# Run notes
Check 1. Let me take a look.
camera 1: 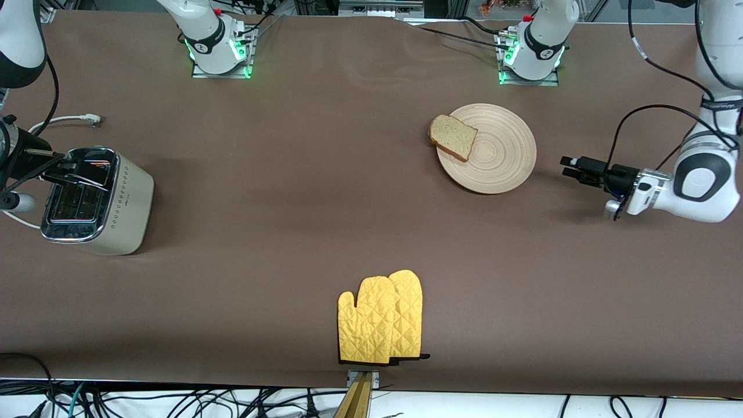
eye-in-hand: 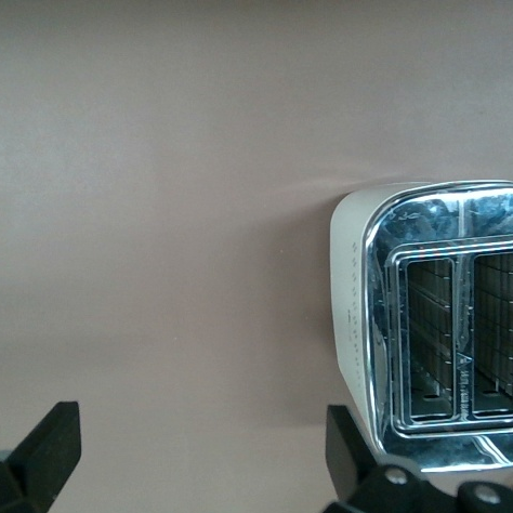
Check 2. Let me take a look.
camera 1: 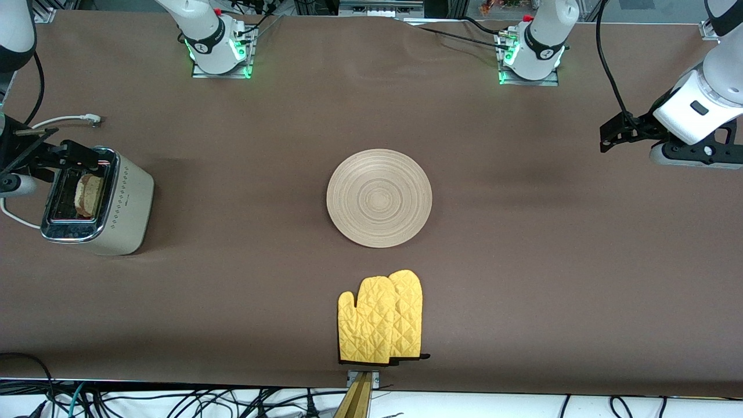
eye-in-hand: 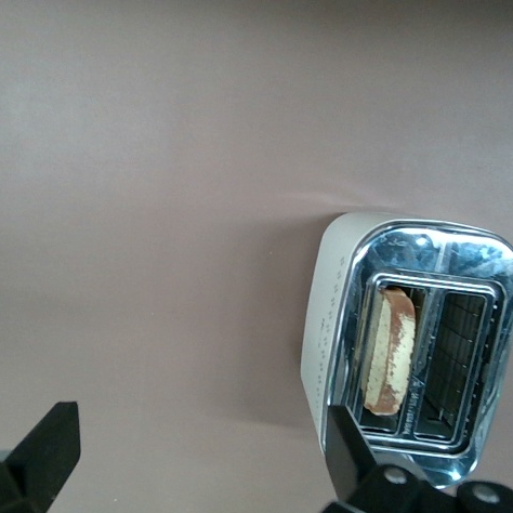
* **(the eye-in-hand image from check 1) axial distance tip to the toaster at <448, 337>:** 0.183 m
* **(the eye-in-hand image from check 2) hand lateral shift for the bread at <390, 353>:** right 0.132 m
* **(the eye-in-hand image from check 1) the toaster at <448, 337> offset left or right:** right 0.192 m
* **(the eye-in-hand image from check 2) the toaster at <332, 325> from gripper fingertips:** 0.240 m
